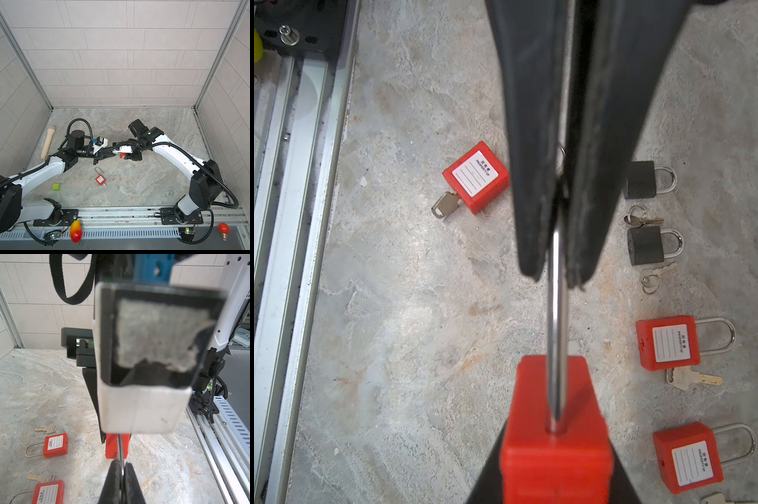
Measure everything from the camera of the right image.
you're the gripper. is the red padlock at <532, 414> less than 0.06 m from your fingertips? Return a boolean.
True
